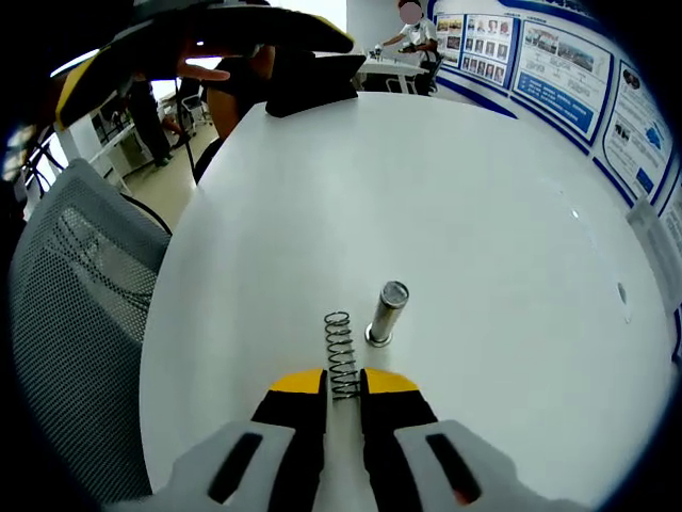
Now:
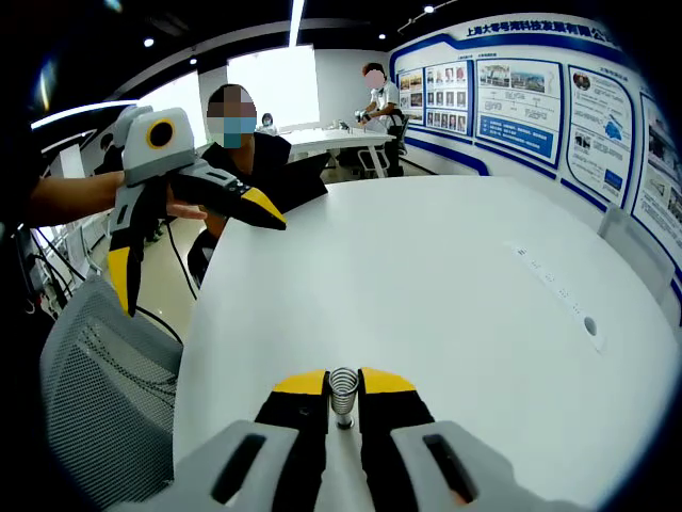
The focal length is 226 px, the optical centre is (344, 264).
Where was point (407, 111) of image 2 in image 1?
[442, 51]
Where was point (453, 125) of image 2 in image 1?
[490, 74]
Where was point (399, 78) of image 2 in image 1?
[437, 19]
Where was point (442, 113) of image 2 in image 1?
[480, 60]
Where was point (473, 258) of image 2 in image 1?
[518, 181]
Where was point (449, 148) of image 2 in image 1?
[482, 95]
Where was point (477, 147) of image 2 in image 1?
[512, 101]
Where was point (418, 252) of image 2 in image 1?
[460, 158]
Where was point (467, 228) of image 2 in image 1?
[508, 154]
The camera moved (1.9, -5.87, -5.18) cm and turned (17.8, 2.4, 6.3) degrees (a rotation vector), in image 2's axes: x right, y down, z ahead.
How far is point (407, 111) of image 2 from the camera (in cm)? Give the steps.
In image 1: (442, 51)
Lens distortion: too large to triangulate
Estimated depth ≈ 325.2 cm
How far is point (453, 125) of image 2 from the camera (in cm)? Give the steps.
In image 1: (490, 74)
Lens distortion: too large to triangulate
Estimated depth ≈ 234.8 cm
